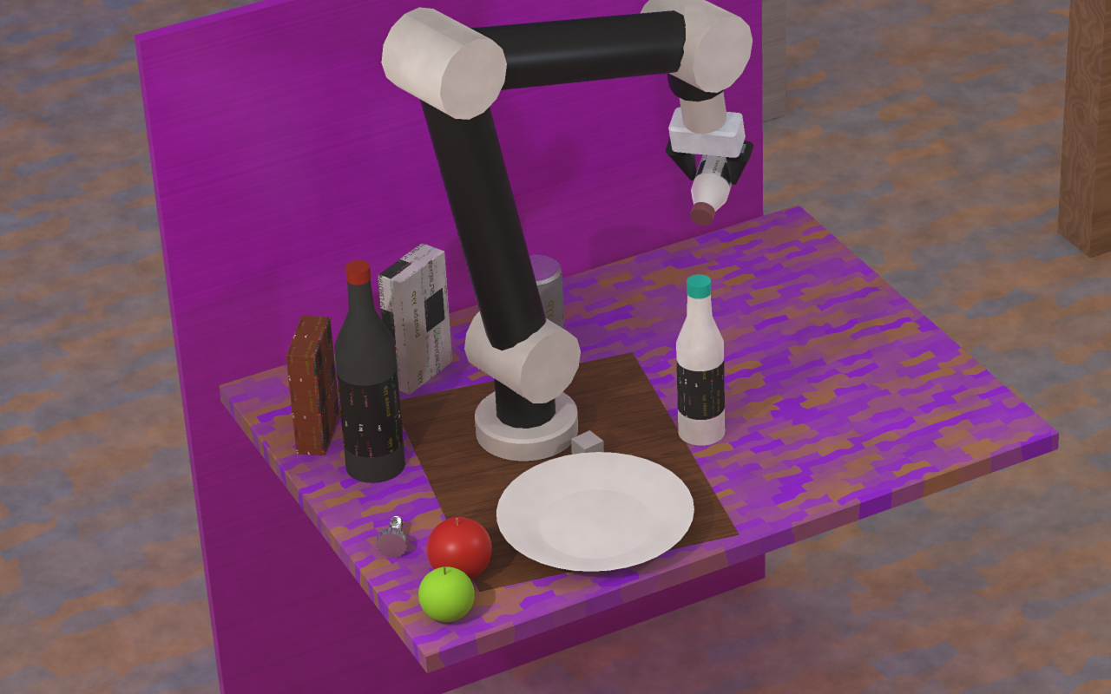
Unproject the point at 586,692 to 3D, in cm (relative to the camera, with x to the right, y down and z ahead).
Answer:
(4.7, 52.7, 483.0)

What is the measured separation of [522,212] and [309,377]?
0.576m

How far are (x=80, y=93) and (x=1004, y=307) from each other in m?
1.991

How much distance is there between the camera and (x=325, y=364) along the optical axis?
4.034 meters

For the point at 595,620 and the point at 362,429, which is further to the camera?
the point at 595,620

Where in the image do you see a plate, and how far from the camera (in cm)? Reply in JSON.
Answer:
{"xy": [594, 511], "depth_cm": 393.2}

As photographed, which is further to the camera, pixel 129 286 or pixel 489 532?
pixel 129 286

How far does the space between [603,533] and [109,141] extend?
2.648m

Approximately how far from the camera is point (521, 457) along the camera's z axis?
402.4cm

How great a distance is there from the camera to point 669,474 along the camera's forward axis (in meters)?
3.957

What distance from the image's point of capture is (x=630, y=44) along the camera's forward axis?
3.830 metres

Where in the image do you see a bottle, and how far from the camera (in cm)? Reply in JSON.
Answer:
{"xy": [368, 386], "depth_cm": 392.6}

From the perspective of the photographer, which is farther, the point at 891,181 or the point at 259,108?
the point at 891,181

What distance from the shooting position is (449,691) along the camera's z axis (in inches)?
190.75

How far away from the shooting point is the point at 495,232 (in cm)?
383.6

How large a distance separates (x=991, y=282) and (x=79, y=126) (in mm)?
1875

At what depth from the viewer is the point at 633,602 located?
16.193ft

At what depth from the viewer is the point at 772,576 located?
504.7 cm

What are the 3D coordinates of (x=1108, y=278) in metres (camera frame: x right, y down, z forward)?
(1.000, -0.123, 5.724)
